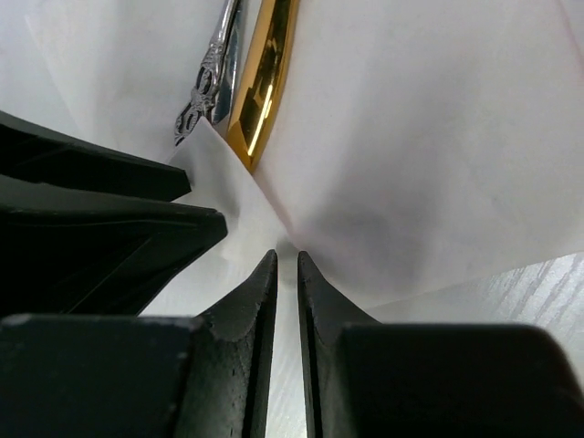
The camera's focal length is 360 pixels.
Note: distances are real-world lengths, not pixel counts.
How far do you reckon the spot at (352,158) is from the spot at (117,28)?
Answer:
About 13.3cm
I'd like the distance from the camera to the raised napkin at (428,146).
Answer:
About 12.4cm
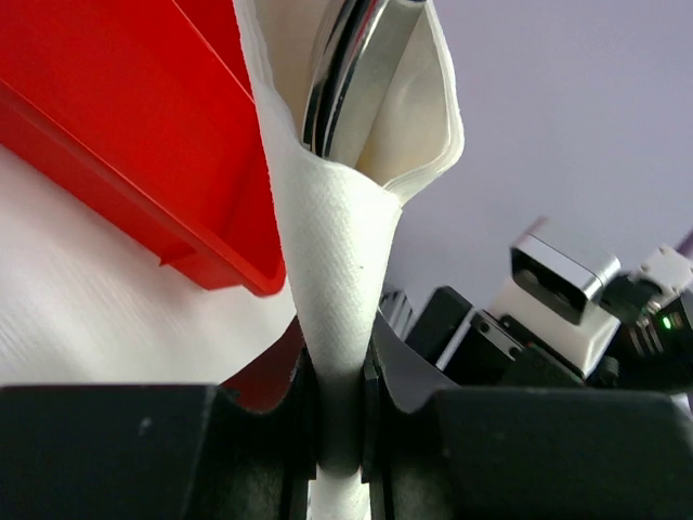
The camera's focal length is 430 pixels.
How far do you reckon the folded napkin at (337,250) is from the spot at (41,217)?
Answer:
About 28.4cm
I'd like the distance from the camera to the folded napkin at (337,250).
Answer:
About 8.0cm
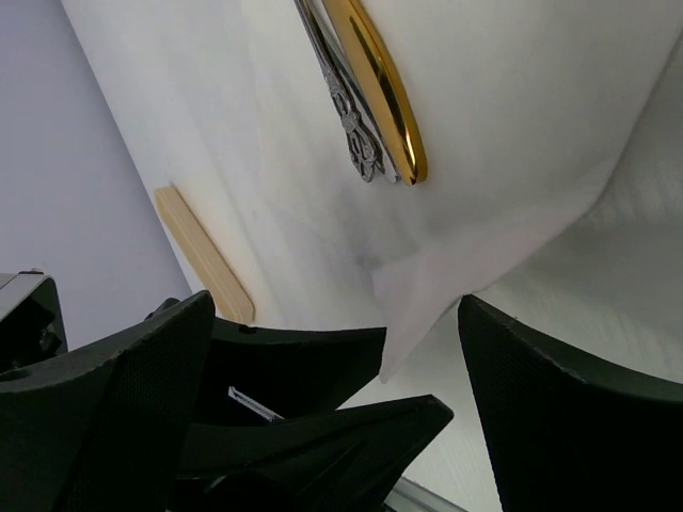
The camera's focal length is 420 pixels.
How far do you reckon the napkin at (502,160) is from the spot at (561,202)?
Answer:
About 2.4cm
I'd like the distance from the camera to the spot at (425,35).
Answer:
About 14.5cm
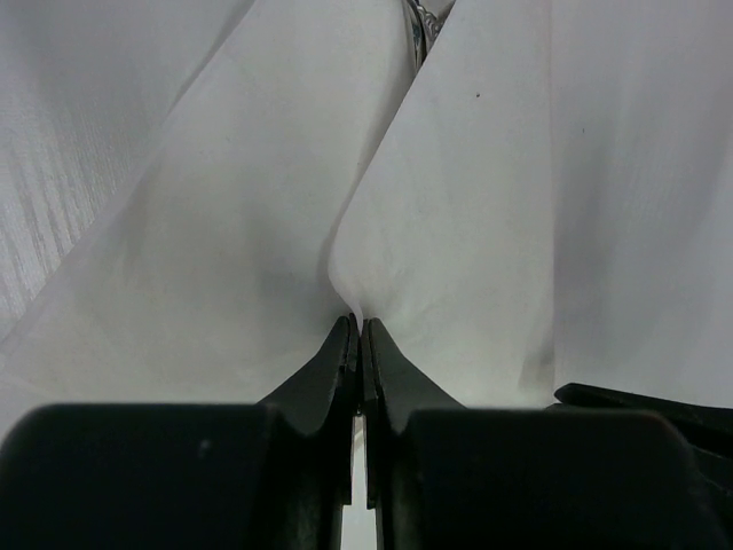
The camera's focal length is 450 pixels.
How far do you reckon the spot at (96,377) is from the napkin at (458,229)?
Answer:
About 12.2cm
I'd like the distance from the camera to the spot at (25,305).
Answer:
About 12.0cm
